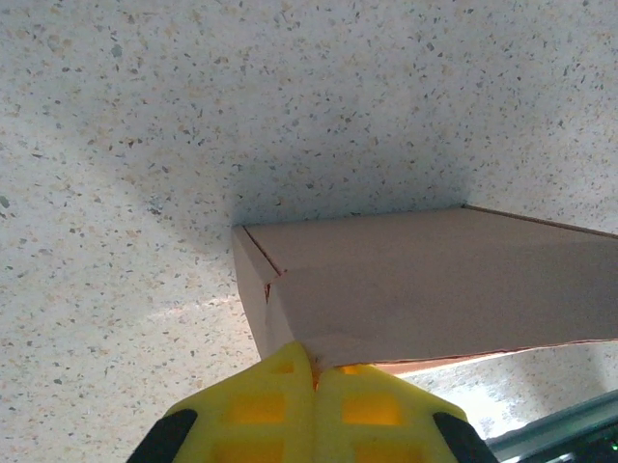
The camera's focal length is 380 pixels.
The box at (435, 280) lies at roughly 4.8 in from the camera.
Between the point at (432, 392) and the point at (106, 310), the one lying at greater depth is the point at (432, 392).
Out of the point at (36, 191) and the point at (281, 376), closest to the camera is the point at (281, 376).
